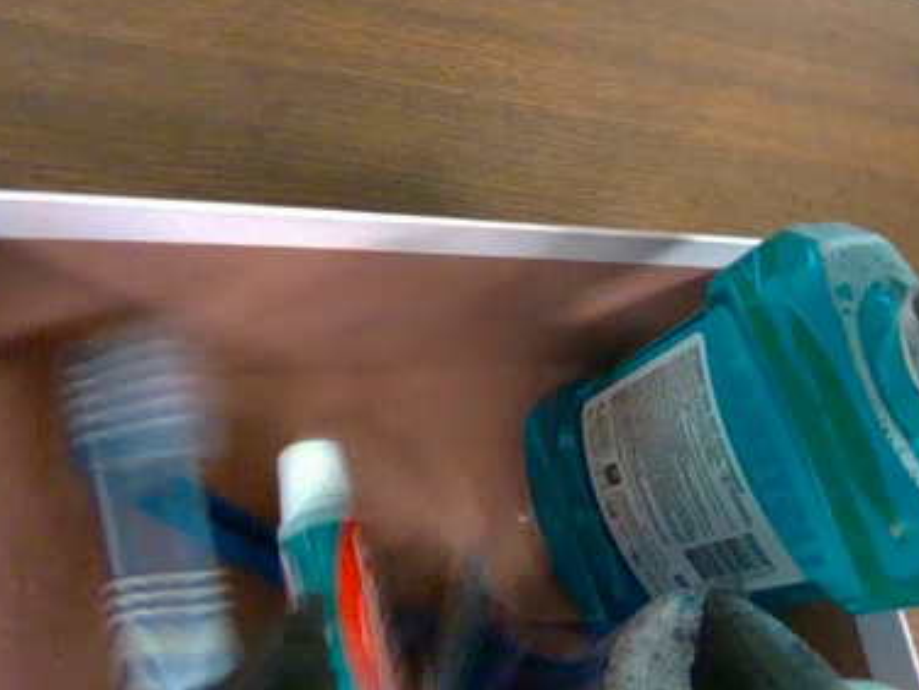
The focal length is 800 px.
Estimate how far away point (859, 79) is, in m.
0.435
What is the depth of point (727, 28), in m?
0.400
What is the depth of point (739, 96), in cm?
38.3
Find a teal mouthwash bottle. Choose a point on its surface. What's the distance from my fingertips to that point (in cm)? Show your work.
Where the fingertips would meet: at (511, 632), depth ≈ 9.5 cm
Teal mouthwash bottle: at (776, 463), depth ≈ 16.3 cm
Ahead = object depth - fingertip depth = 16.3 - 9.5 = 6.8 cm
Right of the fingertips ≈ 5.4 cm
Down from the fingertips ≈ -1.1 cm
Straight-line distance = √(ahead² + right² + down²) = √(6.8² + 5.4² + (-1.1)²) = 8.8 cm
